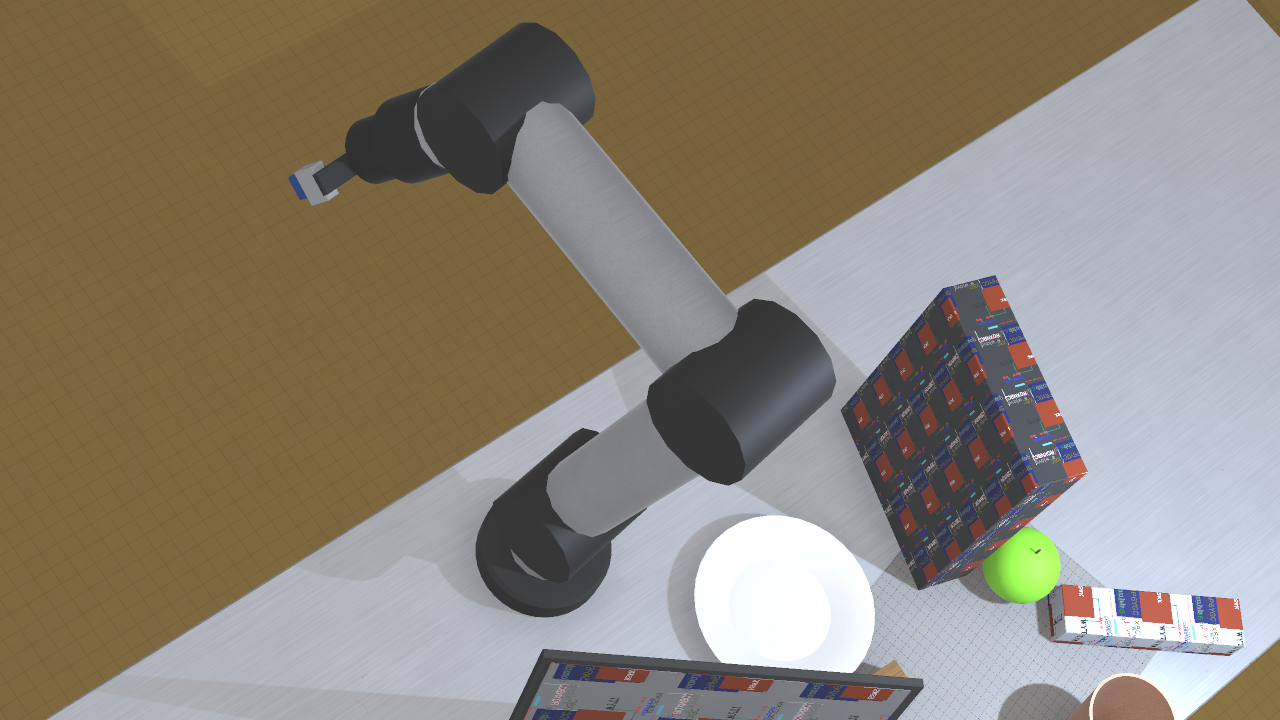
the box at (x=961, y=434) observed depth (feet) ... 6
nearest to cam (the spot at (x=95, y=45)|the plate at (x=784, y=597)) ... plate at (x=784, y=597)
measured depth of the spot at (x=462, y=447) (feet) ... 9
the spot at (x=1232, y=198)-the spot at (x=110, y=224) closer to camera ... spot at (x=1232, y=198)
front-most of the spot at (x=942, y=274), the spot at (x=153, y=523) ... spot at (x=942, y=274)
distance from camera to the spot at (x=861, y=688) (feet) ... 6
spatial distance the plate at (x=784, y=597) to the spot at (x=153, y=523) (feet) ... 3
